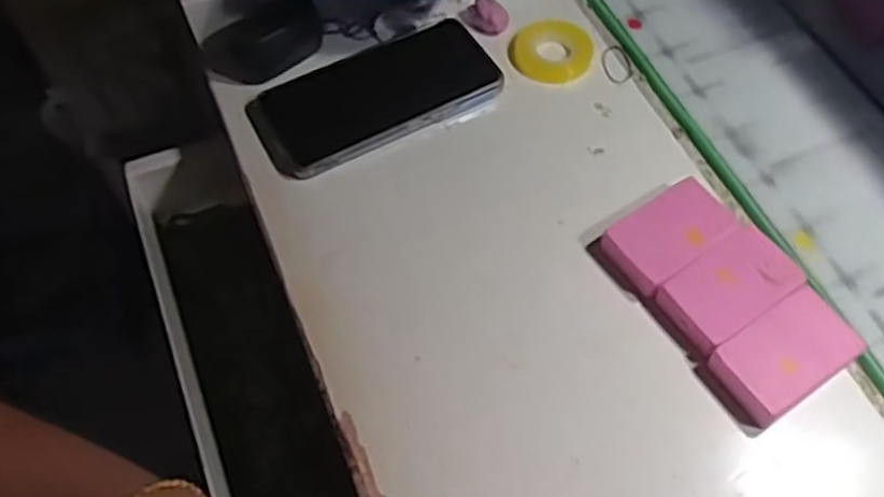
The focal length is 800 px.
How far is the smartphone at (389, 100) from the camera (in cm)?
50.3
